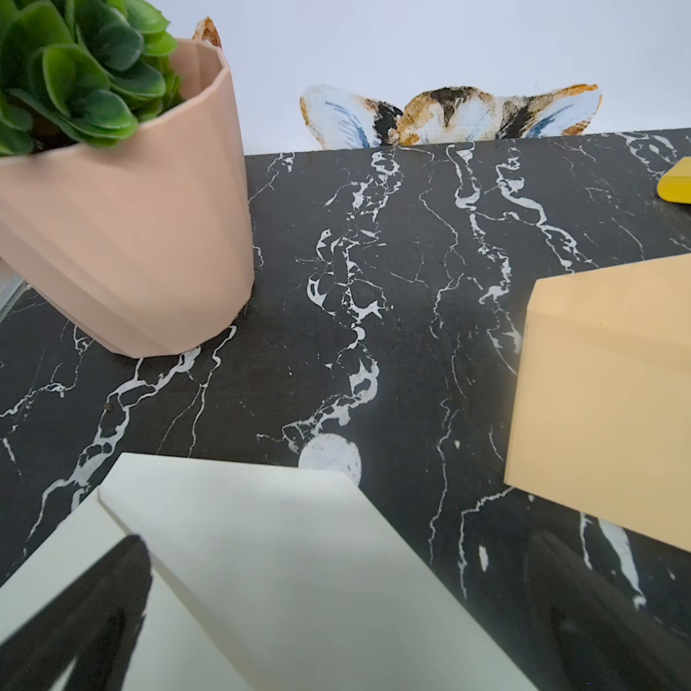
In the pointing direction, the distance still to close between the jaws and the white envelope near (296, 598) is 2.9 cm.
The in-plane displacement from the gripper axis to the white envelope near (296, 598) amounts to 1.7 cm left and 6.4 cm down.
